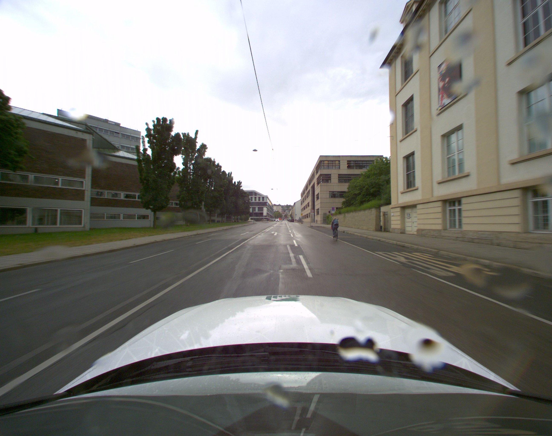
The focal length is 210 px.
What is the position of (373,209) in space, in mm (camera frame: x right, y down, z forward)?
(10608, -828, 23372)

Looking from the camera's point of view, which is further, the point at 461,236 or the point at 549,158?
the point at 461,236

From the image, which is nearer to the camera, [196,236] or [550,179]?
[550,179]

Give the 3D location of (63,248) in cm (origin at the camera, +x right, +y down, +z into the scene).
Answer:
(-1119, 163, 1072)

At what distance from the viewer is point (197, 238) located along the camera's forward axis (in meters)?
16.9

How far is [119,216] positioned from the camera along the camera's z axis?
91.8 feet

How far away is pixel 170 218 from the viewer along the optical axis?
4072 cm

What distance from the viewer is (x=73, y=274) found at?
6.24m

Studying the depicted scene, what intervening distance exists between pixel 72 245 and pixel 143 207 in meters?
15.1

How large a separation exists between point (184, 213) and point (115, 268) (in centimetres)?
3666

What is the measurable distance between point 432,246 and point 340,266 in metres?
6.85

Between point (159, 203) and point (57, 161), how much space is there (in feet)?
30.1

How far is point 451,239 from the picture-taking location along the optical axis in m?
12.9

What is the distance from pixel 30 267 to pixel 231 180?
51043 mm

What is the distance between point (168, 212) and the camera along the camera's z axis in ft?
127

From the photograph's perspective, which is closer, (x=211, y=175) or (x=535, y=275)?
(x=535, y=275)

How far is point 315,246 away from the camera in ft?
36.0

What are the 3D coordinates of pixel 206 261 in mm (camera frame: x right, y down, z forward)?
(-2672, 1613, 7529)

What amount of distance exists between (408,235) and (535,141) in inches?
349

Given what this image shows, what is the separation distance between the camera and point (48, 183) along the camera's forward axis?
18820 millimetres

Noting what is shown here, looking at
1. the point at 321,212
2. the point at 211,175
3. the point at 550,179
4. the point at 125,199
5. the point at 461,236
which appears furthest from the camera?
the point at 321,212

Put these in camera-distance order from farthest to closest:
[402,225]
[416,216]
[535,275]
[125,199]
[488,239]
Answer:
[125,199]
[402,225]
[416,216]
[488,239]
[535,275]

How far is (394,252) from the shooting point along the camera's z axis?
937cm
